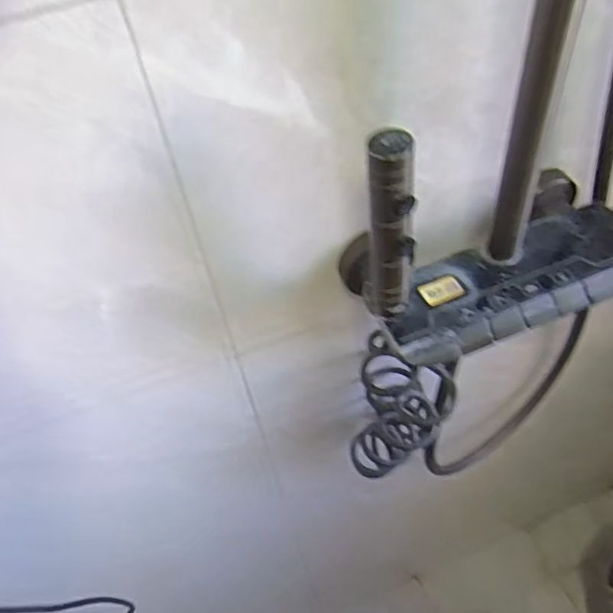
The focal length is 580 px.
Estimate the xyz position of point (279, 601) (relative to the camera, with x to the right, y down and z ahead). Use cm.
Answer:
(-6.0, 64.8, 127.1)

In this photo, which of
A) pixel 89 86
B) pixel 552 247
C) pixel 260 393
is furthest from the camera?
pixel 260 393

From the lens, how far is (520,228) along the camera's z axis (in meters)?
0.408

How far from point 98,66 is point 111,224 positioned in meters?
0.101

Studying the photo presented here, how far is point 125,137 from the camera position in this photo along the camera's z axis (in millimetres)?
323

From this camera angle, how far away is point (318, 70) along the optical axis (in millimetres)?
333

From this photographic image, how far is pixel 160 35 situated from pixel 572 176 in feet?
1.191

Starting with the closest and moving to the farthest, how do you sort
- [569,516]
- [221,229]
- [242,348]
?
1. [221,229]
2. [242,348]
3. [569,516]

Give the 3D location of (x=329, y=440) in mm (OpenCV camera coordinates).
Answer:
(26, 154, 663)

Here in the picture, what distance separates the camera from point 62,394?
18.39 inches

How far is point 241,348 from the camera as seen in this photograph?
1.638 ft

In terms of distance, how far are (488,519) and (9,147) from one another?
1.419m

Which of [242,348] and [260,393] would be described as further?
[260,393]

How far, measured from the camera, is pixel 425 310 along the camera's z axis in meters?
0.413

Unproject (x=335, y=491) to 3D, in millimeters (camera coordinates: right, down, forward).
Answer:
(69, 448, 1401)

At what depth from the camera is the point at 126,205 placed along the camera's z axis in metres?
0.357

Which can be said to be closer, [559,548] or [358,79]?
[358,79]

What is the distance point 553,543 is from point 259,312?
4.025ft

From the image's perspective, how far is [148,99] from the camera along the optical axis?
31.2 cm

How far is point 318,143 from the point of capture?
37.1cm

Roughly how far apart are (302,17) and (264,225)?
0.142 metres

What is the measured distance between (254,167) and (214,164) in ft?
0.086

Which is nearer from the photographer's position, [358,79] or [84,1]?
[84,1]
